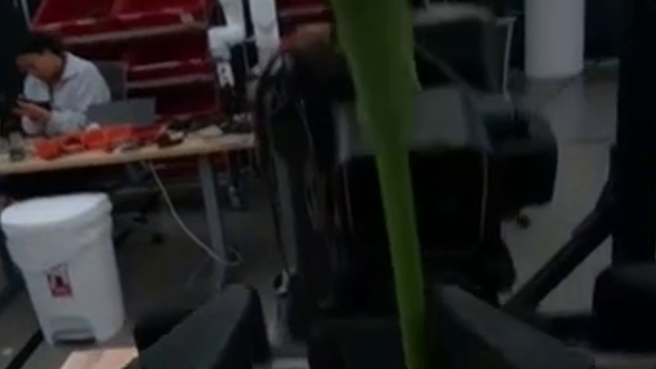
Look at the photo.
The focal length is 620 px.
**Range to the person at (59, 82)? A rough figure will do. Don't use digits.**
three hundred seventeen centimetres

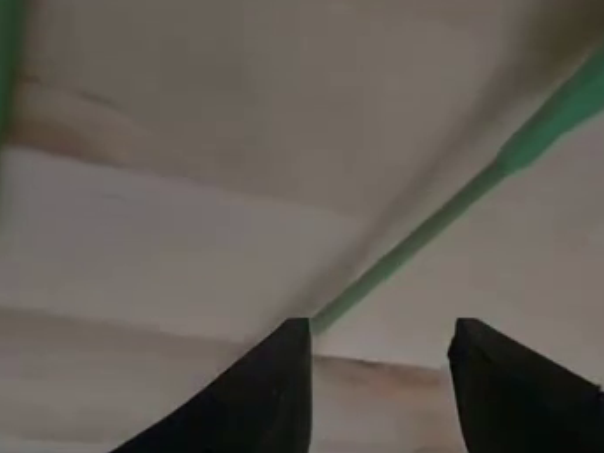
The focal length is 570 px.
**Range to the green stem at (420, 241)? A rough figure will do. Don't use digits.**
fourteen centimetres

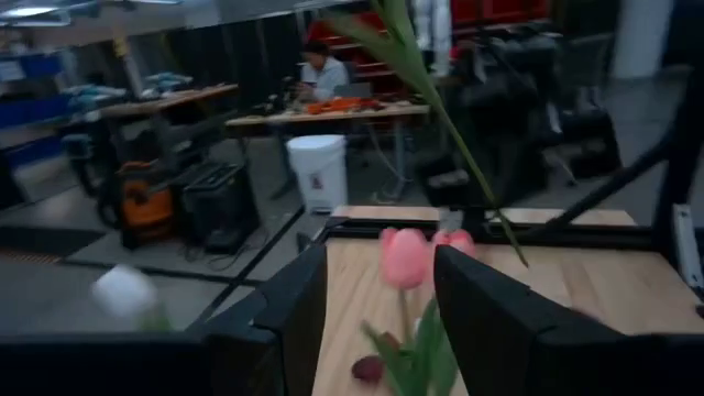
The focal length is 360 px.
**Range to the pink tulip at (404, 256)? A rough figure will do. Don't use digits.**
twenty-six centimetres

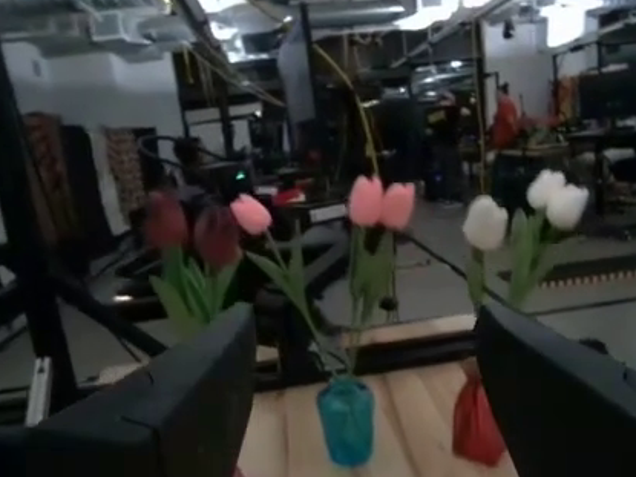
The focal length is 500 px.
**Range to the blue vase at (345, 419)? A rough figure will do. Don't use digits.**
fifty-six centimetres

